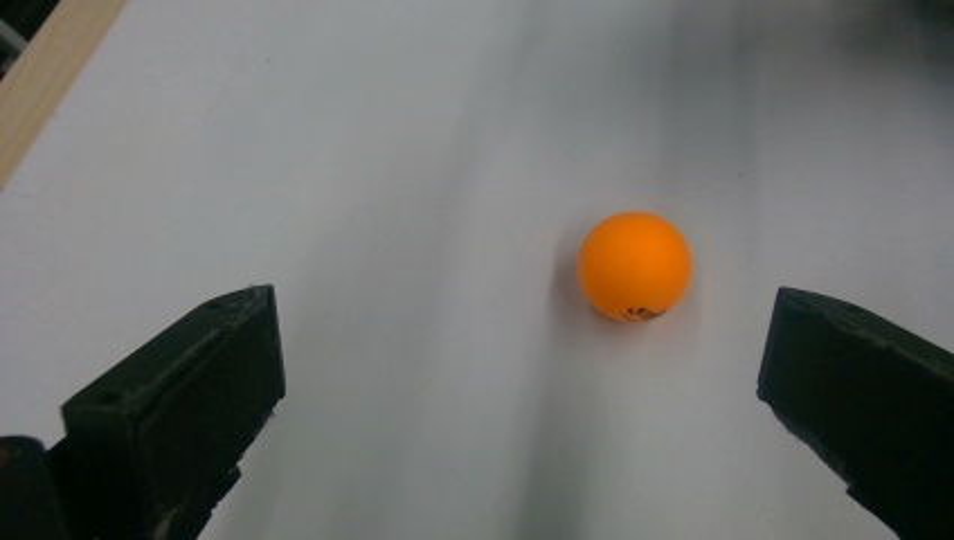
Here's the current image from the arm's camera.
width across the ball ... 4cm
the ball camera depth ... 16cm
